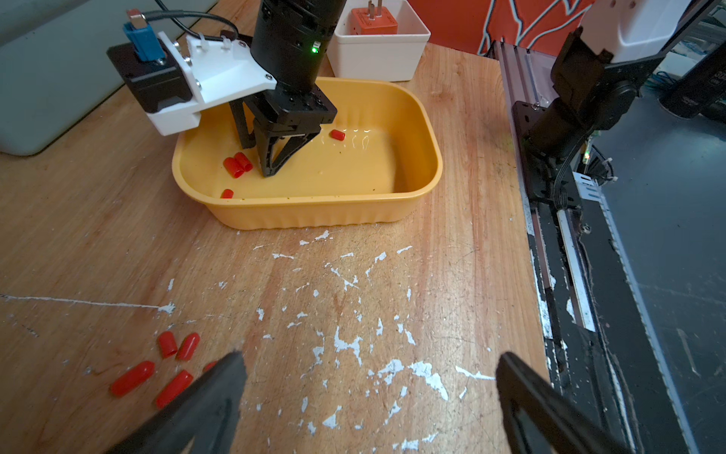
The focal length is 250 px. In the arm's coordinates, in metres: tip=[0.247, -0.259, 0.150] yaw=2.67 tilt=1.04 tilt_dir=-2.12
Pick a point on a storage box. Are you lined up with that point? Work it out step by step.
Storage box: pixel (374, 57)
Spot straight below the gripper: (346, 380)
Offset right in the picture ≈ 0.025 m
Offset up in the picture ≈ 0.390 m
Picture right, in the arm's axes = (cos(yaw), sin(yaw)) = (cos(2.67), sin(2.67)) = (-0.891, 0.454)
Picture up, in the arm's axes = (-sin(yaw), cos(yaw)) = (-0.454, -0.891)
Move = offset right · picture right + offset up · picture up = 0.025 · (-0.891, 0.454) + 0.390 · (-0.454, -0.891) = (-0.199, -0.336) m
Goal = tip + move = (0.247, -0.259) + (-0.199, -0.336) = (0.048, -0.595) m
Distance to move = √((-0.199)² + (-0.336)²) = 0.391 m
Lined up (within 0.02 m)? 0.391 ≥ 0.02, so no
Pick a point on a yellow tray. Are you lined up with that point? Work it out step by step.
Yellow tray: pixel (359, 180)
Spot straight below the gripper: (346, 380)
Offset right in the picture ≈ 0.007 m
Offset up in the picture ≈ 0.197 m
Picture right, in the arm's axes = (cos(yaw), sin(yaw)) = (cos(2.67), sin(2.67)) = (-0.891, 0.454)
Picture up, in the arm's axes = (-sin(yaw), cos(yaw)) = (-0.454, -0.891)
Move = offset right · picture right + offset up · picture up = 0.007 · (-0.891, 0.454) + 0.197 · (-0.454, -0.891) = (-0.096, -0.172) m
Goal = tip + move = (0.247, -0.259) + (-0.096, -0.172) = (0.151, -0.431) m
Distance to move = √((-0.096)² + (-0.172)²) = 0.197 m
Lined up (within 0.02 m)? 0.197 ≥ 0.02, so no
